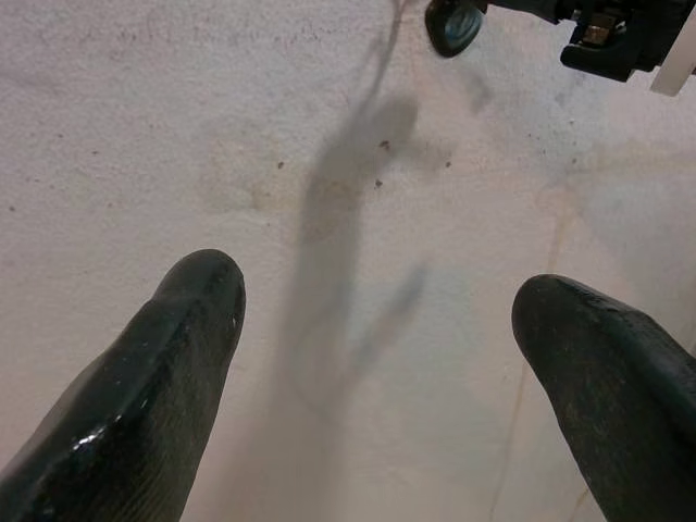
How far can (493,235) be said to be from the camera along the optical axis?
351 mm

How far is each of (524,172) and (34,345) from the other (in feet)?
1.13

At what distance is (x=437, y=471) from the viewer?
1.562 ft

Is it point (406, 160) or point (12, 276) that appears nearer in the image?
point (12, 276)

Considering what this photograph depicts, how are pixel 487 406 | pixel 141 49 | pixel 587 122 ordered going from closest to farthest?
pixel 141 49 → pixel 587 122 → pixel 487 406

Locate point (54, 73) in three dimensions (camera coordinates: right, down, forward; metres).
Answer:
(-0.138, -0.087, 0.200)

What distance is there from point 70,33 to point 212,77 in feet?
0.20

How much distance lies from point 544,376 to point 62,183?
237 mm

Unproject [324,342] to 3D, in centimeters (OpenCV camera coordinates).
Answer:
(-2.3, 6.0, 33.7)

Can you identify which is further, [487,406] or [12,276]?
[487,406]

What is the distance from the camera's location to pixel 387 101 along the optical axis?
0.881 ft

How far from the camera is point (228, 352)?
3.61 inches

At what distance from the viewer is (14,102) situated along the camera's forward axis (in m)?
0.20

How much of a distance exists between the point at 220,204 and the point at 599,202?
31.5 centimetres

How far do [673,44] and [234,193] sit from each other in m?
0.22

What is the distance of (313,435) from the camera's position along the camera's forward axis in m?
0.38

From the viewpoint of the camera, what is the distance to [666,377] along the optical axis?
2.44 inches

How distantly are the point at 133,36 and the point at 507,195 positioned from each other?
10.36 inches

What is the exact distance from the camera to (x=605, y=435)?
0.07 meters

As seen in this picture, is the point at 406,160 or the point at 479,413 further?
the point at 479,413

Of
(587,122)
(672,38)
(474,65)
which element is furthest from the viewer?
(587,122)

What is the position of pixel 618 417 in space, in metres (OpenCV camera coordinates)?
(0.040, 0.024, 0.068)

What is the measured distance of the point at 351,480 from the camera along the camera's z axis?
429 mm
